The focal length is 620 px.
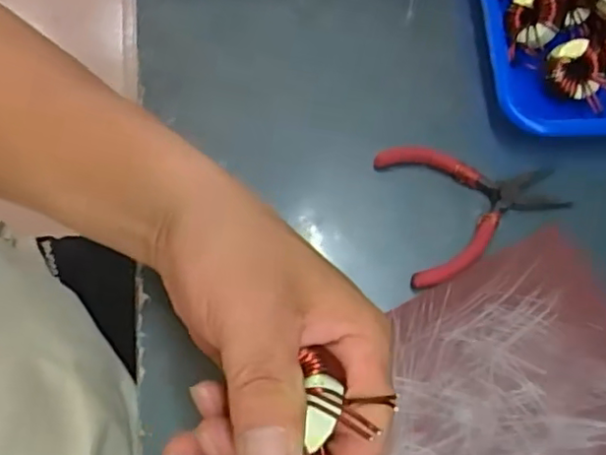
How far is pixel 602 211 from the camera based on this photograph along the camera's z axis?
39.1 cm

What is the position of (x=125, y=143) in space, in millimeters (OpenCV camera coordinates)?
(-79, -37, 284)

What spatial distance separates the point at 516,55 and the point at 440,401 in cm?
24.7

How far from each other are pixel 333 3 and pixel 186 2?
10.8 cm

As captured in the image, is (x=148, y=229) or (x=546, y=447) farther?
(x=546, y=447)

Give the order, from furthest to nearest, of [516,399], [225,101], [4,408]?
[225,101] → [516,399] → [4,408]

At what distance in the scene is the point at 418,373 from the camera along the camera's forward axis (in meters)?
0.347

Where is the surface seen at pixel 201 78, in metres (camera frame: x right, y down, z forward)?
(-0.070, -0.103, 0.436)

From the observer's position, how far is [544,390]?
345 millimetres

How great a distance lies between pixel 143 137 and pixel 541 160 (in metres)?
0.260

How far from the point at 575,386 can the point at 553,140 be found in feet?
0.532

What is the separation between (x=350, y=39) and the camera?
0.450m

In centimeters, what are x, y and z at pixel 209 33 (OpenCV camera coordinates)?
(-6.6, -13.7, 44.8)

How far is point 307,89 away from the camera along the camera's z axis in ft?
1.440

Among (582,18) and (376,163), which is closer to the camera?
(376,163)

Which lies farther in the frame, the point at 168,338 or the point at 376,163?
the point at 376,163

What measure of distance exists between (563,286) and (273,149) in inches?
8.37

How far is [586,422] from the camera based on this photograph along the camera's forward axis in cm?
33.7

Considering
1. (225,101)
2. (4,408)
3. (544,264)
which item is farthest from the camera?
(225,101)

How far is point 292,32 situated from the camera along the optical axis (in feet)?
1.490

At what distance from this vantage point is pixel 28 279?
0.390m

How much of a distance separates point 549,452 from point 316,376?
18.4 centimetres

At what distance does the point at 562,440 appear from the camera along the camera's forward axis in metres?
0.333
